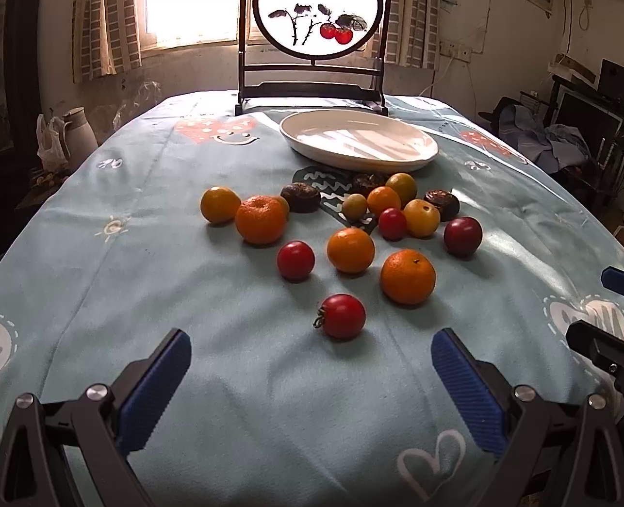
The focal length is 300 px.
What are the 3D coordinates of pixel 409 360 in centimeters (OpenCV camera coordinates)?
(6.4, 7.1, 18.1)

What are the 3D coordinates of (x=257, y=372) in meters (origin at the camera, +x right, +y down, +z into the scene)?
(-0.033, 0.073, 0.171)

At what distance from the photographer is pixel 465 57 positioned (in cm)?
113.0

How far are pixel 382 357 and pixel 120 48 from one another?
1421 mm

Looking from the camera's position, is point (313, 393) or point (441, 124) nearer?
point (313, 393)

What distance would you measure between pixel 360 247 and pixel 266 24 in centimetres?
64.4

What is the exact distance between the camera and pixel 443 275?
25.2 cm

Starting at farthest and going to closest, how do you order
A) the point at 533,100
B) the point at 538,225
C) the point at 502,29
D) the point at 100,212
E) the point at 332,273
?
the point at 533,100 → the point at 502,29 → the point at 538,225 → the point at 100,212 → the point at 332,273

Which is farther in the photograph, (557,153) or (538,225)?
(557,153)

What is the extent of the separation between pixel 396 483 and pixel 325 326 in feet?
0.36

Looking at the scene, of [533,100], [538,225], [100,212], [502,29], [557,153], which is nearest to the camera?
[100,212]

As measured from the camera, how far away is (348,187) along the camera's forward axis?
14.61 inches

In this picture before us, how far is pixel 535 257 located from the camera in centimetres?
26.8

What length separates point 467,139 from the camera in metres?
0.56

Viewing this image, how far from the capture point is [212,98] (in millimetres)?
714

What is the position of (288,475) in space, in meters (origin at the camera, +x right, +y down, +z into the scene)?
(-0.011, 0.112, 0.120)

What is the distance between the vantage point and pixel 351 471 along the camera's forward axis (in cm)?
12.1

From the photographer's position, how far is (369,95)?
68.0 cm

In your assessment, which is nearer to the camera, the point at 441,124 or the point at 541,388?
the point at 541,388

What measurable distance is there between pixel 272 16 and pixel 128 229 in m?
0.61

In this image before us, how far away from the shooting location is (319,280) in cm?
24.3

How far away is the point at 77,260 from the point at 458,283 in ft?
1.20

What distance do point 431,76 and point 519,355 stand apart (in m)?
1.43
